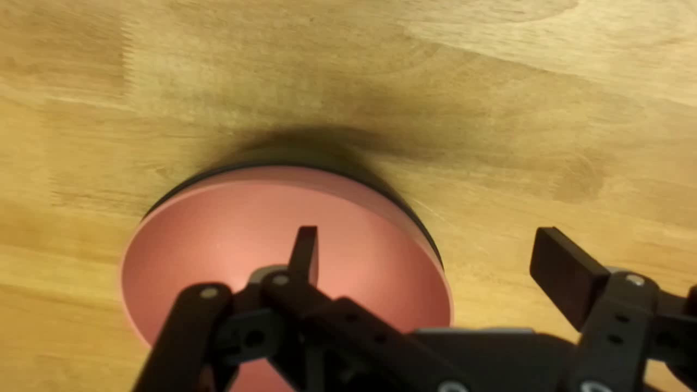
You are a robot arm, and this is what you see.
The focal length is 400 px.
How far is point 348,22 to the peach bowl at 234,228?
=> Approximately 14.3cm.
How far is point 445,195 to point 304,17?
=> Approximately 13.9cm.
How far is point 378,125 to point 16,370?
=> Approximately 37.4cm.
